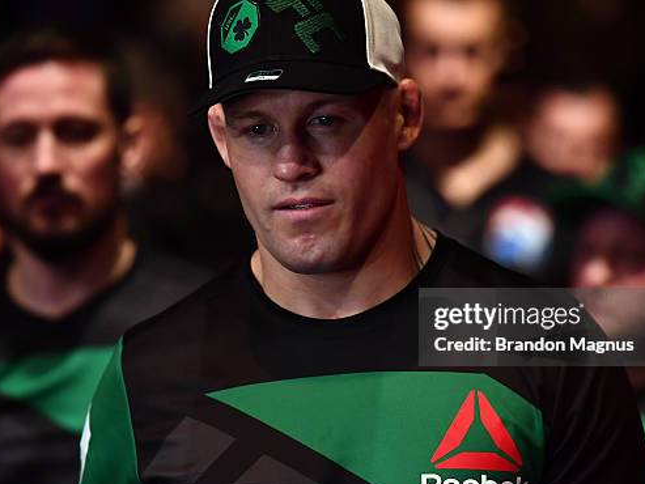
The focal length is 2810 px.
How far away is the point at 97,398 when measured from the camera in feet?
19.2

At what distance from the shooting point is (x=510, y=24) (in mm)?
12165

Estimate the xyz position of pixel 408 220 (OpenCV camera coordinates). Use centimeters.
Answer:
(17, -4, 566)

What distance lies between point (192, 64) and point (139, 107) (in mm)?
2959

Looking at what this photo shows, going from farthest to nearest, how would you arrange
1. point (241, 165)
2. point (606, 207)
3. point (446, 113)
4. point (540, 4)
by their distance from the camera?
point (540, 4)
point (446, 113)
point (606, 207)
point (241, 165)

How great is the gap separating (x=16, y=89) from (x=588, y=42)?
6.15 metres

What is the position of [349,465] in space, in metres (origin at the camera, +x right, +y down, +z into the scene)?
(0.05, 0.43, 5.43)

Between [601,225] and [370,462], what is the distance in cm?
330

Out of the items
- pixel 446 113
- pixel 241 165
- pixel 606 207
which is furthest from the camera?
pixel 446 113

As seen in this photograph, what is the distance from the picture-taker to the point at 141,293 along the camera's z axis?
763cm

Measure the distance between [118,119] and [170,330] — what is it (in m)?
2.28

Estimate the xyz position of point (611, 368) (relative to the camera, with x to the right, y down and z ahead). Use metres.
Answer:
(0.57, 0.25, 5.54)

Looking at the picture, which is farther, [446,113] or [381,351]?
[446,113]

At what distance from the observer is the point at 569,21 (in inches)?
542

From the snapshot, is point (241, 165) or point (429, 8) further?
point (429, 8)

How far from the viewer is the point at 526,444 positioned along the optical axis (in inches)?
212

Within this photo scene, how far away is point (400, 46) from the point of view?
5529 mm

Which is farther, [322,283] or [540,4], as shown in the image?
[540,4]

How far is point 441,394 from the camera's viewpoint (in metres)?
5.50

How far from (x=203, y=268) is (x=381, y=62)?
2500 millimetres

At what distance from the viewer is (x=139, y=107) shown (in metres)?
8.74

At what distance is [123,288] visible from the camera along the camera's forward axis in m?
7.72

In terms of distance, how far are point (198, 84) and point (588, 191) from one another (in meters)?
2.90
